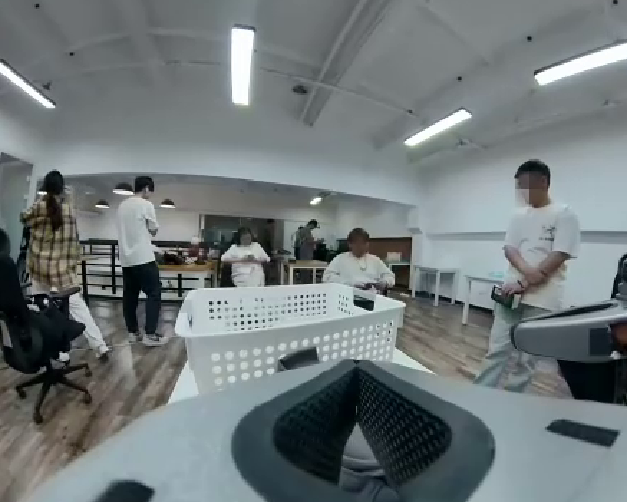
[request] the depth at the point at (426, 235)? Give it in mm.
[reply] 4520 mm.
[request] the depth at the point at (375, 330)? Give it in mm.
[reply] 316 mm.
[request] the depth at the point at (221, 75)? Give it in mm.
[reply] 2822 mm.
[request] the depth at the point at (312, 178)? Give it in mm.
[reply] 4001 mm.
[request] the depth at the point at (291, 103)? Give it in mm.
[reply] 3500 mm.
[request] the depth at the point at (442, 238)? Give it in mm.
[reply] 4112 mm.
